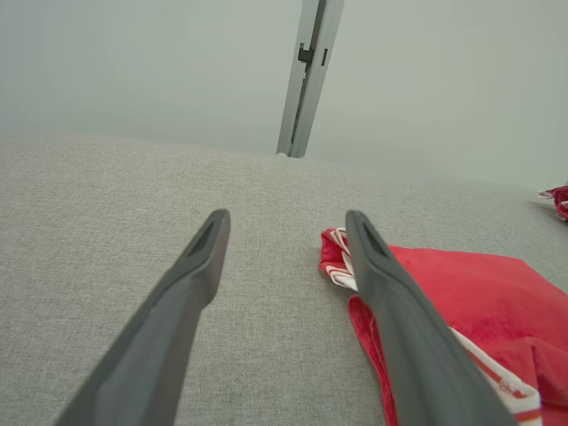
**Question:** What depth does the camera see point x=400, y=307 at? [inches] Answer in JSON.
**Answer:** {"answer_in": 2.8}

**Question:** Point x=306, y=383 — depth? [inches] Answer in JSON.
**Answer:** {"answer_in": 7.0}

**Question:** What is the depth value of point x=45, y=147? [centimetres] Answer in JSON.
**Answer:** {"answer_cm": 34.1}

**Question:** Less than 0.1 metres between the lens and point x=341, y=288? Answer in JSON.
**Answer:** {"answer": false}

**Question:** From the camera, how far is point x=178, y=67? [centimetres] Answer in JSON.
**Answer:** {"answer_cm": 58.7}

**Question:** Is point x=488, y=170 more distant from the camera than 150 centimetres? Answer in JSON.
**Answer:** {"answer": false}

